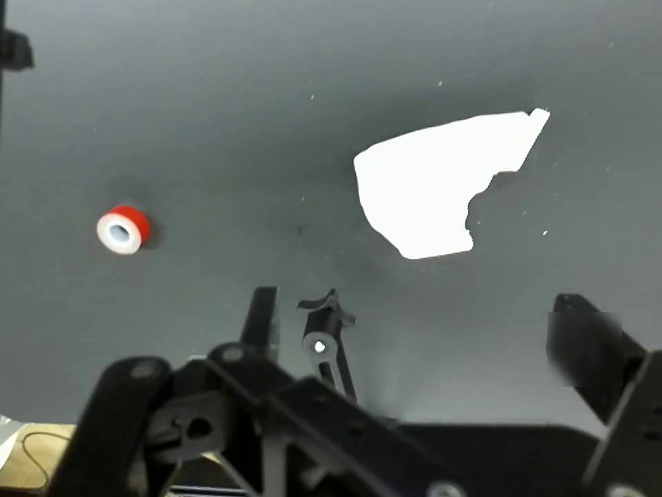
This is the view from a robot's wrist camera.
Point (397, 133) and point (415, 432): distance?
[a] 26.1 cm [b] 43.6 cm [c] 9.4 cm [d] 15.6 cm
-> [b]
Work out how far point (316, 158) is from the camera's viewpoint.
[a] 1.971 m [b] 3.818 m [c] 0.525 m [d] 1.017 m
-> [c]
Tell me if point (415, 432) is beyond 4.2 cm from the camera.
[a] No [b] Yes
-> [b]
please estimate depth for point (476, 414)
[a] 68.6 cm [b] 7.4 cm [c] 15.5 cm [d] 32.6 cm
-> [a]
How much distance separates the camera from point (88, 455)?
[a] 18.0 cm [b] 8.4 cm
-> [b]
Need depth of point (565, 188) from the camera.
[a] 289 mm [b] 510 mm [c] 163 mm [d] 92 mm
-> [b]
